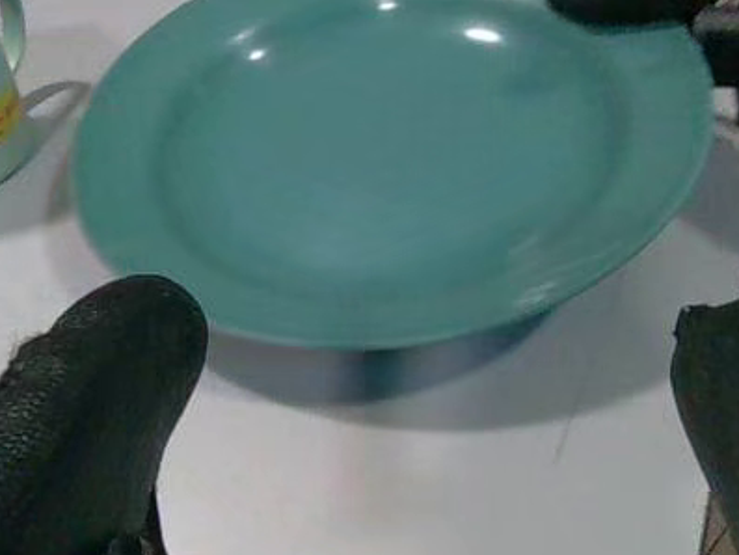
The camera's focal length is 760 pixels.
I'd like to know the distance between the surface at [47, 196] and the surface at [456, 129]. Answer in a sentence.
Answer: The surface at [47, 196] and the surface at [456, 129] sit about 6.4 inches from each other.
I'd like to know the distance between the surface at [464, 241] and the surface at [429, 230]. Answer in a sentence.
Answer: The surface at [464, 241] and the surface at [429, 230] sit about 0.5 inches from each other.
I'd like to know the distance between the surface at [416, 168] and the surface at [40, 116]. Answer in a sentence.
Answer: The surface at [416, 168] and the surface at [40, 116] sit about 6.9 inches from each other.
depth of the surface at [464, 241]
Answer in a sentence.
Answer: The surface at [464, 241] appears at a camera distance of 10.2 inches.
Depth to the surface at [49, 490], please. Answer in a sentence.
Answer: The surface at [49, 490] lies at roughly 2.5 inches from the camera.
Is the surface at [40, 116] more remote from the camera than the surface at [429, 230]? Answer yes or no.
Answer: Yes.
how far away is the surface at [456, 129] from the camera in this shot
Answer in a sentence.
Answer: The surface at [456, 129] lies at roughly 11.6 inches from the camera.
The surface at [47, 196] — depth? Answer in a sentence.
Answer: The distance between the lens and the surface at [47, 196] is 11.8 inches.
